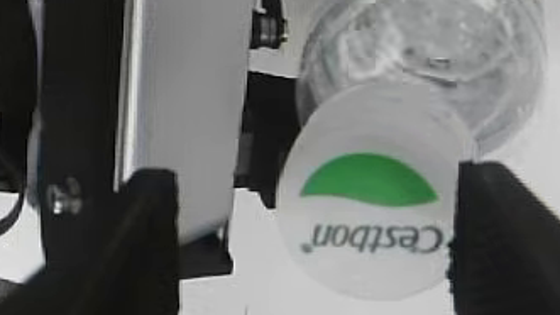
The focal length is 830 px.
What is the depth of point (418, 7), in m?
0.195
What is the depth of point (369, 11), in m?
0.193
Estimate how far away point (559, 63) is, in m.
0.294
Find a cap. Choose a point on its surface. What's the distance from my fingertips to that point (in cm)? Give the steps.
Where the fingertips would meet: at (317, 227), depth ≈ 12.1 cm
Cap: at (367, 209), depth ≈ 13.1 cm
Ahead = object depth - fingertip depth = 13.1 - 12.1 = 1.0 cm
Right of the fingertips ≈ 0.8 cm
Down from the fingertips ≈ -0.1 cm
Straight-line distance = √(ahead² + right² + down²) = √(1.0² + 0.8² + (-0.1)²) = 1.3 cm
